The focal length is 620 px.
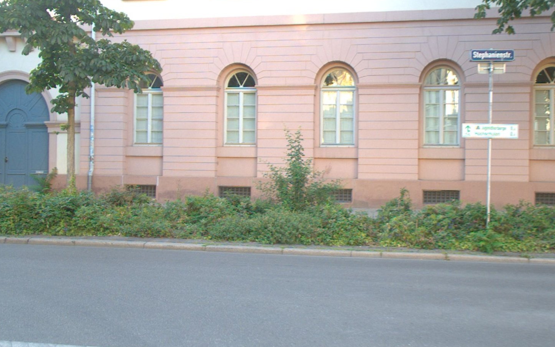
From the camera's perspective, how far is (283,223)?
1215 centimetres

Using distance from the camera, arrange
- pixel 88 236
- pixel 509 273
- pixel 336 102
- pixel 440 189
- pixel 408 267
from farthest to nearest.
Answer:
pixel 336 102
pixel 440 189
pixel 88 236
pixel 408 267
pixel 509 273

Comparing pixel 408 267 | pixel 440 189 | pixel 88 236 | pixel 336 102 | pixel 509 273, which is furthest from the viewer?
pixel 336 102

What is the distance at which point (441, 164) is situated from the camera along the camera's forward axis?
17723 millimetres

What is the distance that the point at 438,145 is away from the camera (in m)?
17.8

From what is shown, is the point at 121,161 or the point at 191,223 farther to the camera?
the point at 121,161

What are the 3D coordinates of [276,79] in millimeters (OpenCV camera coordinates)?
(-29, -2711, 18606)

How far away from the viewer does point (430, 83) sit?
1797 cm

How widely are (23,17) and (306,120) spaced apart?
839 cm

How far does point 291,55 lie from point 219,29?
7.97ft

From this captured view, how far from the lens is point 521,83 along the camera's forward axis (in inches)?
666

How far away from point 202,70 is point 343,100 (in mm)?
4458

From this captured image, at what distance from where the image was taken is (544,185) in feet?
54.9

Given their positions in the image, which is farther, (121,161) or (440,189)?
(121,161)

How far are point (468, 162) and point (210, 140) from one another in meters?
7.73

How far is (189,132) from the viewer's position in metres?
19.3

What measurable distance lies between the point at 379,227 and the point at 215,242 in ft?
11.3

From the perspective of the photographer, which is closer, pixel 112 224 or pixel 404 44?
pixel 112 224

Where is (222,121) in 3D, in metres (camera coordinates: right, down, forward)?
(-1.70, -1.54, 19.32)

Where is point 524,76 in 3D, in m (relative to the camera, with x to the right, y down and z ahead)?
(6.91, -2.59, 16.93)

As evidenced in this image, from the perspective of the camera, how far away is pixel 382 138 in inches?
703

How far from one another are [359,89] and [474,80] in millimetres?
3284

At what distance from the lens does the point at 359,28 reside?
18.0m
